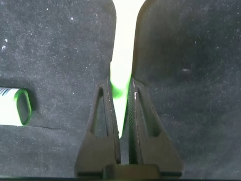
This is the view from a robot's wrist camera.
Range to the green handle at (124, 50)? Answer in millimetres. The green handle at (124, 50) sits about 109 mm away.
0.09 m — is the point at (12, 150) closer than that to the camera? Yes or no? no
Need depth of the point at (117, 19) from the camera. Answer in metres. Close to 0.101 m.
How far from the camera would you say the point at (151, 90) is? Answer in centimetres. About 13.3 cm from the camera.
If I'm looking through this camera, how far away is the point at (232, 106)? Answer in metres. 0.145 m.
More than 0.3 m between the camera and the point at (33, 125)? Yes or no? no
